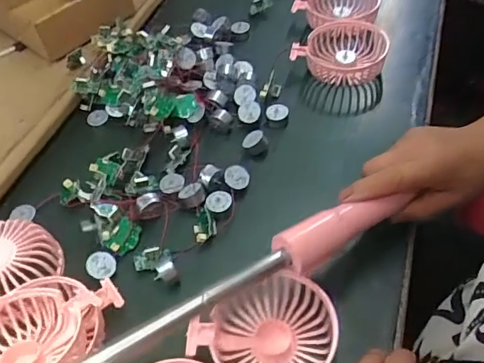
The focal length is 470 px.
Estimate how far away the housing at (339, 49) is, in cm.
54.7
